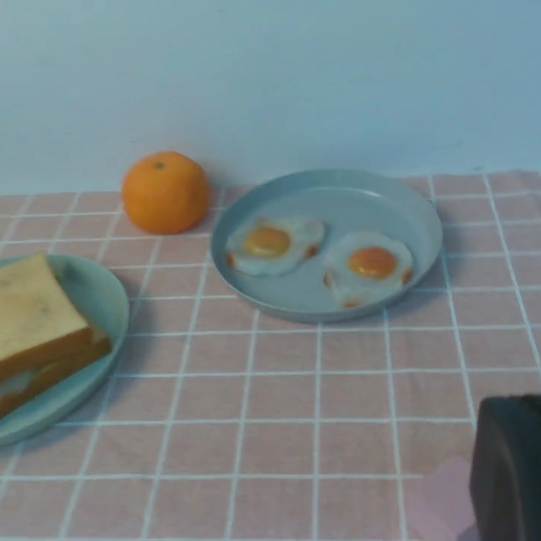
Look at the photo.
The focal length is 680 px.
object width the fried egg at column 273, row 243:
8 centimeters
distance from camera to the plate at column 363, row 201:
59 centimeters
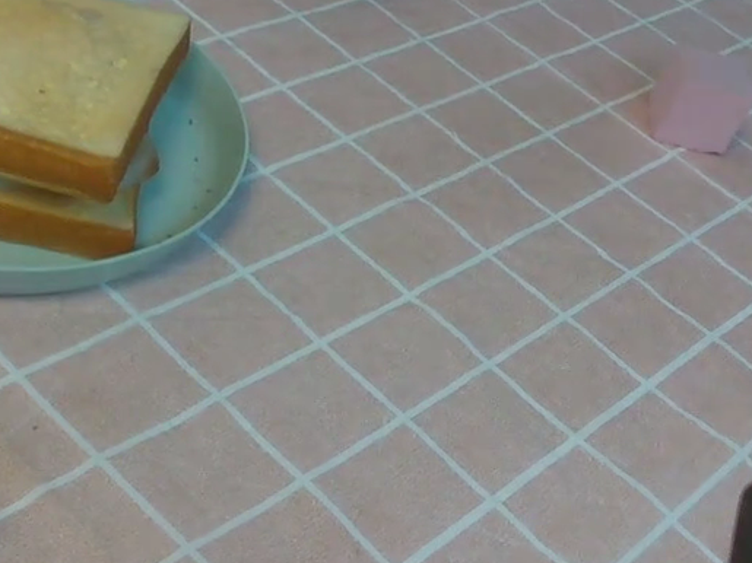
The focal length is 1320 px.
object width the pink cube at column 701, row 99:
4 centimeters
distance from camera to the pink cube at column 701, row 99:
60 centimeters
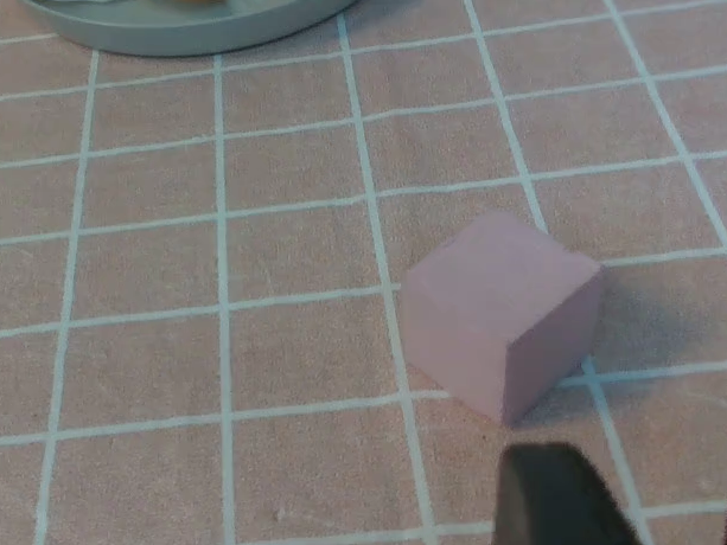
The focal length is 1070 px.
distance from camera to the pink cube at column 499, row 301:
25 centimeters
